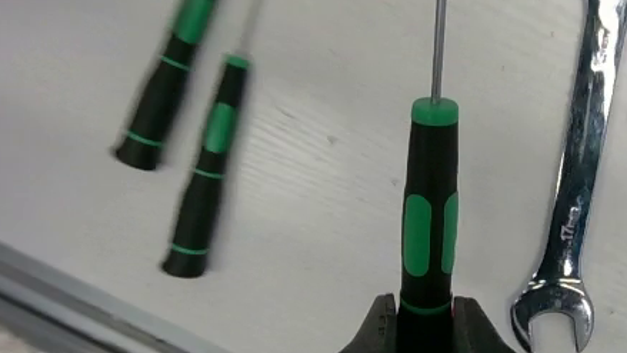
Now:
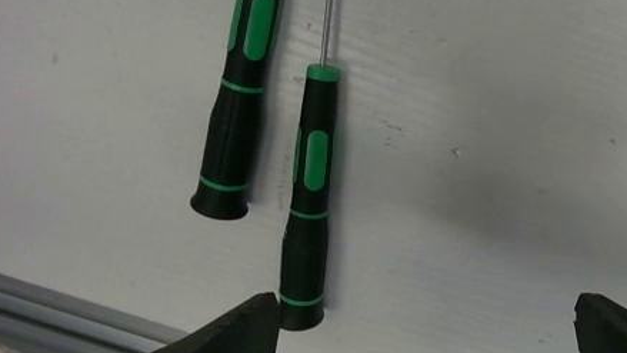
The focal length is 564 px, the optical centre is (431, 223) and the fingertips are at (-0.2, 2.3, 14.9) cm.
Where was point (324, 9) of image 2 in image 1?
[247, 15]
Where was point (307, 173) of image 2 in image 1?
[211, 137]
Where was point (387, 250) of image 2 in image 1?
[270, 216]
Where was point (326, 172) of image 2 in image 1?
[227, 139]
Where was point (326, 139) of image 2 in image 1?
[230, 112]
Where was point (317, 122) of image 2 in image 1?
[228, 99]
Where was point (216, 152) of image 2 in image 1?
[145, 111]
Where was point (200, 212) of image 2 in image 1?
[121, 160]
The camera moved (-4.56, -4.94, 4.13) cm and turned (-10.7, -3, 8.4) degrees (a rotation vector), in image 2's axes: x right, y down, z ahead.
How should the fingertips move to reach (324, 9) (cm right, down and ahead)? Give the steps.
Match in image 1: (247, 15)
Lens distortion: small
Corrected for the turn = (247, 15) rotated by (10.7, 3, -8.4) degrees = (226, -79)
Disparity in x = 226 - 324 = -98 px
Pixels from centre = 226 - 431 = -205 px
Depth = (focal length × move right - pixels from centre × move ahead) / disparity = (564 × (-4.56) - (-205) × 4.13) / (-98) = (-2571.84 - (-846.65)) / (-98) = -1725.19 / (-98) = 17.6 cm
Right of the camera = (x - centre x) × depth / focal length = (324 - 431) × 17.6 / 564 = -3.3 cm
Down from the camera = (y - centre y) × depth / focal length = (9 - 223) × 17.6 / 564 = -6.7 cm
From the fingertips = (right, down, depth) - fingertips = (-3.3, -6.7, 17.6) - (-0.2, 2.3, 14.9) = (-3.1, -9.0, 2.7) cm
Between the fingers? no
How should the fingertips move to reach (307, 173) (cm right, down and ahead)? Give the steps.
Match in image 1: (211, 137)
Lens distortion: small
Corrected for the turn = (211, 137) rotated by (10.7, 3, -8.4) degrees = (218, 60)
Disparity in y = 60 - 173 = -113 px
Pixels from centre = 60 - 223 = -163 px
Depth = (focal length × move down - pixels from centre × move ahead) / disparity = (564 × (-4.94) - (-163) × 4.13) / (-113) = (-2786.16 - (-673.19)) / (-113) = -2112.97 / (-113) = 18.7 cm
Right of the camera = (x - centre x) × depth / focal length = (307 - 431) × 18.7 / 564 = -4.1 cm
Down from the camera = (y - centre y) × depth / focal length = (173 - 223) × 18.7 / 564 = -1.7 cm
From the fingertips = (right, down, depth) - fingertips = (-4.1, -1.7, 18.7) - (-0.2, 2.3, 14.9) = (-3.9, -4.0, 3.8) cm
Between the fingers? no
